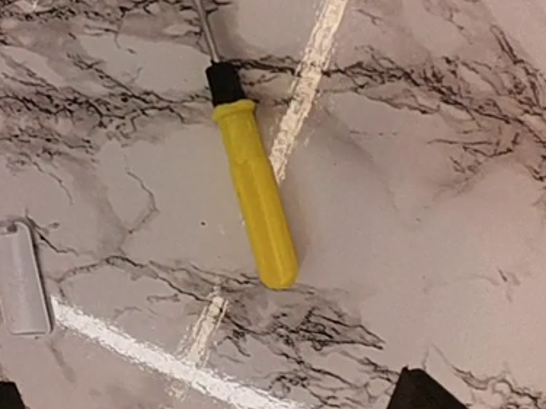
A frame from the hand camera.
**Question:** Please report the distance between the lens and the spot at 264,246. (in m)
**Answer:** approx. 0.210 metres

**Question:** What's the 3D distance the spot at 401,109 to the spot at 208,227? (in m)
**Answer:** approx. 0.102 metres

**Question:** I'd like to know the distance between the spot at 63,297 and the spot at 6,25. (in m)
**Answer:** approx. 0.146 metres

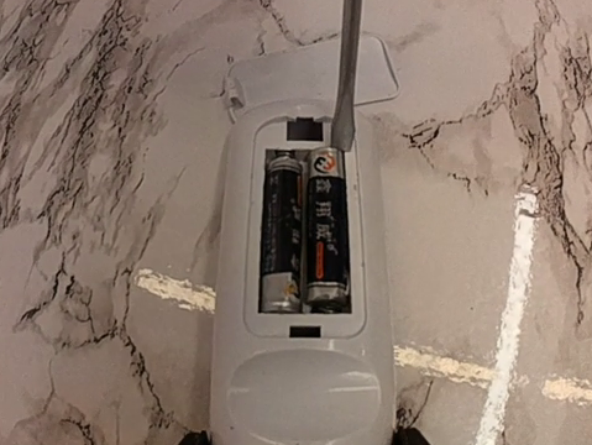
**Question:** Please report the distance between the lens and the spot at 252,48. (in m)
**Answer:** approx. 0.153 metres

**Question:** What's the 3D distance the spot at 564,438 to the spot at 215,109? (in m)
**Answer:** approx. 0.161 metres

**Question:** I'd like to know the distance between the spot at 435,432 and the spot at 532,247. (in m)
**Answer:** approx. 0.064 metres

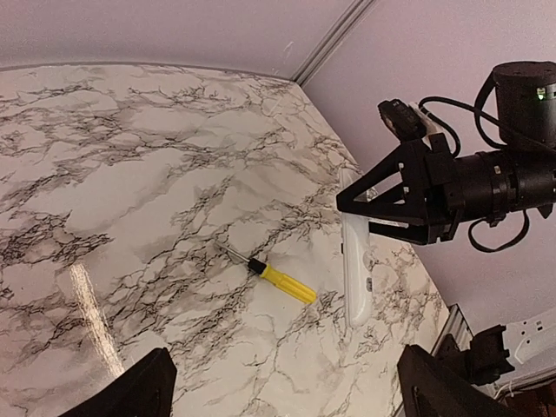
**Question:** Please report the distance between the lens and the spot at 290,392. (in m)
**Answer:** approx. 0.291 metres

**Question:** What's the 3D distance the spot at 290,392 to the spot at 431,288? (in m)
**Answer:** approx. 0.432 metres

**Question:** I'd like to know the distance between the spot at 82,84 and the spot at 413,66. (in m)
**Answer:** approx. 0.660 metres

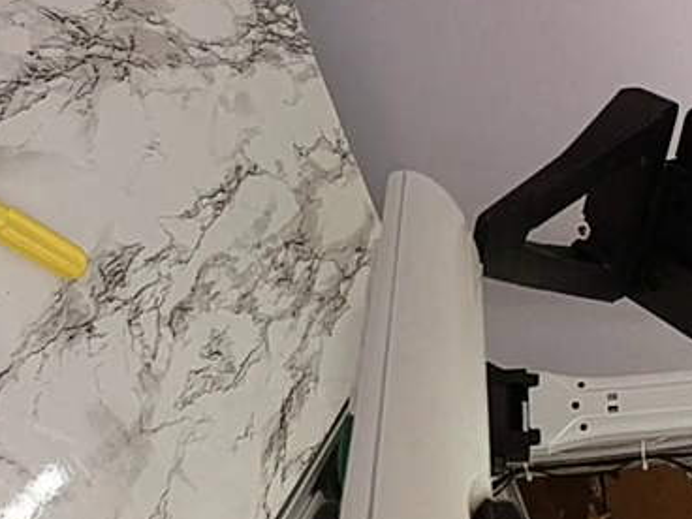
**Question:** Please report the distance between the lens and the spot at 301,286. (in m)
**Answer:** approx. 0.518 metres

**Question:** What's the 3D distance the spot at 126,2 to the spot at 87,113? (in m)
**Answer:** approx. 0.092 metres

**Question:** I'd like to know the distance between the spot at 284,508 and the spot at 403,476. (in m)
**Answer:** approx. 0.400 metres

